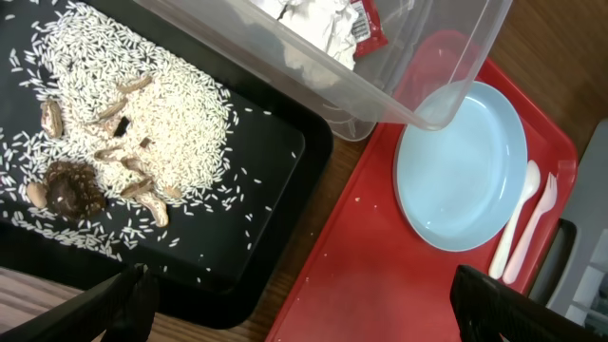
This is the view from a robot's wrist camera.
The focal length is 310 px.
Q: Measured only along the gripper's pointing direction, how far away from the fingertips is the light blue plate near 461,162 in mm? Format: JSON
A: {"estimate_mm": 251}
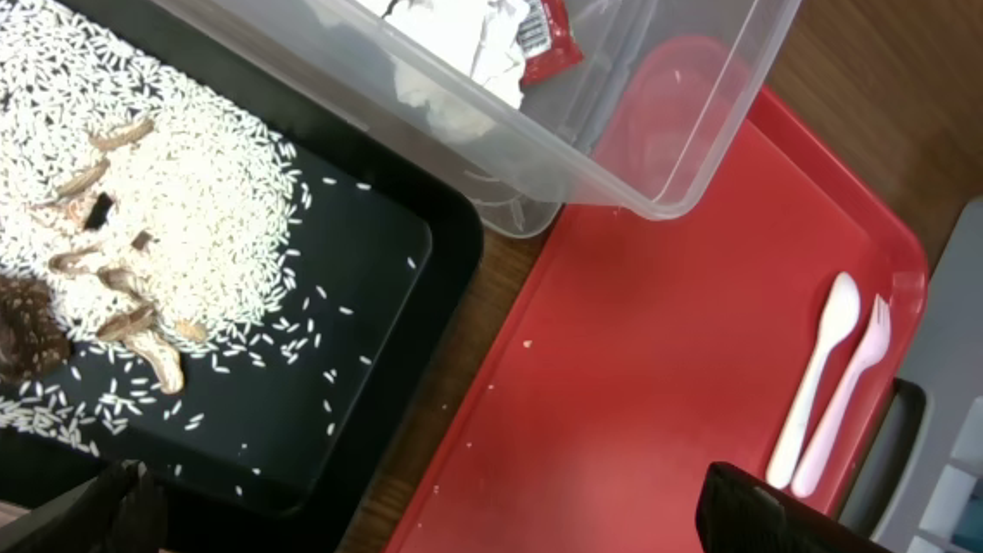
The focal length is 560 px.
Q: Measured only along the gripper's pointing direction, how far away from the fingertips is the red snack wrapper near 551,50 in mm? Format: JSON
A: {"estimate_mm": 242}
